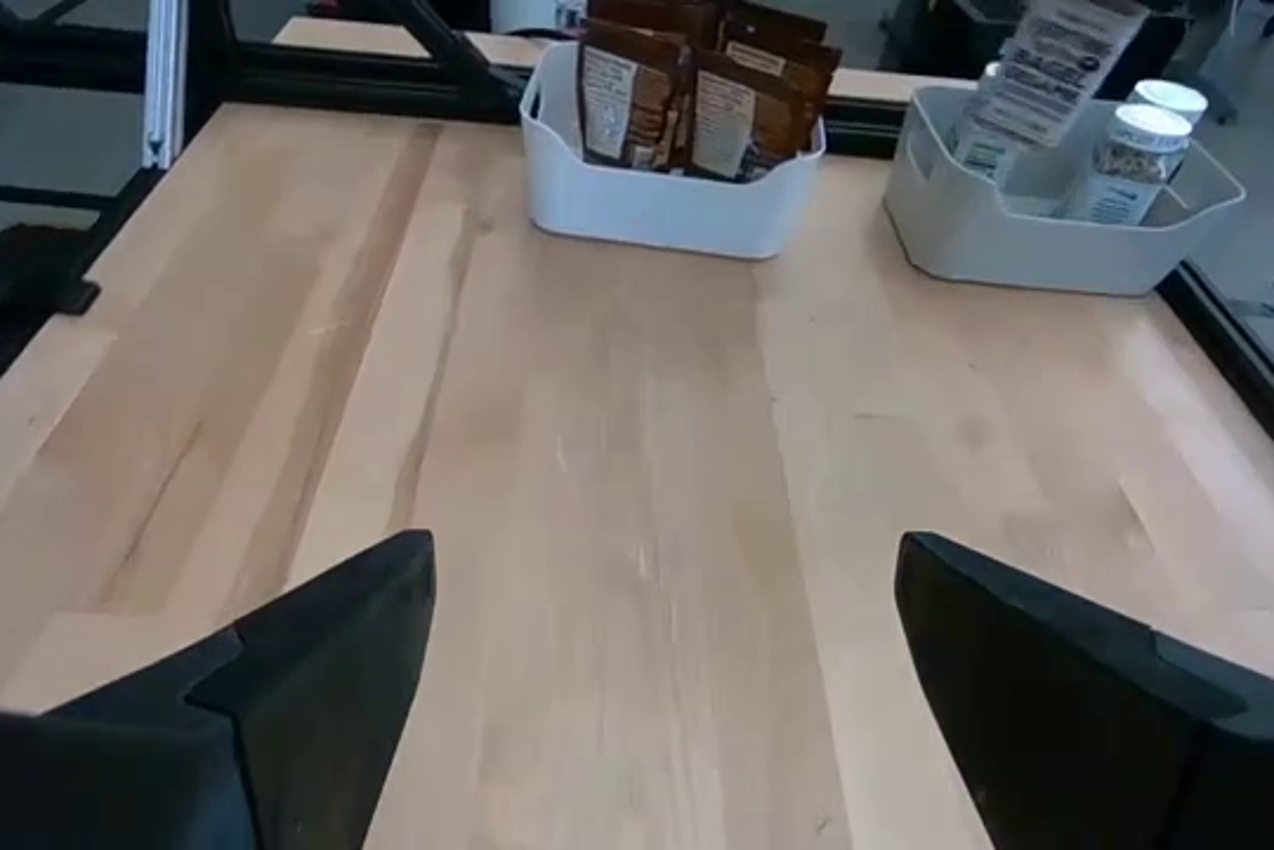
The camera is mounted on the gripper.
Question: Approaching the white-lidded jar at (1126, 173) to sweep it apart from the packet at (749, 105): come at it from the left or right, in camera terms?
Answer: left

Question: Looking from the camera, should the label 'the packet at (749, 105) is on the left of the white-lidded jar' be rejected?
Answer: no

